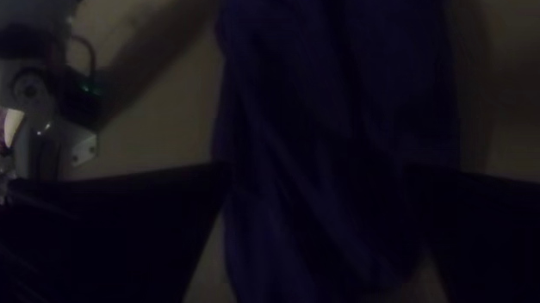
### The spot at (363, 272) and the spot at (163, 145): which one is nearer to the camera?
The spot at (363, 272).

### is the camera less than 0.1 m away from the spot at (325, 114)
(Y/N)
N.

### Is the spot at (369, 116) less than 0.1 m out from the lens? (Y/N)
N.

